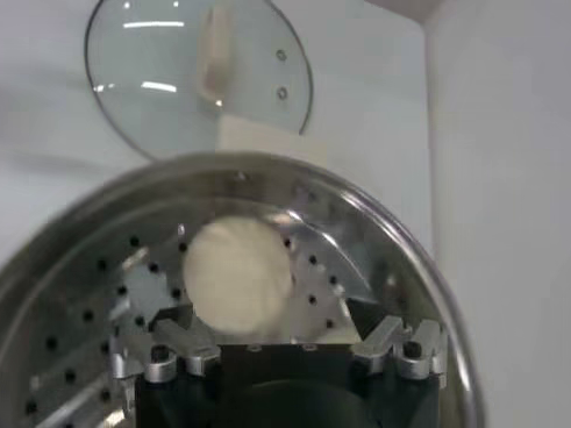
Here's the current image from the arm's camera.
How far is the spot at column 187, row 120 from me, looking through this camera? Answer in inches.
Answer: 17.6
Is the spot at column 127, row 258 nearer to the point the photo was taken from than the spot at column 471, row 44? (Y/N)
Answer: Y
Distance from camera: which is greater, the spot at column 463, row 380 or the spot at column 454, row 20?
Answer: spot at column 454, row 20
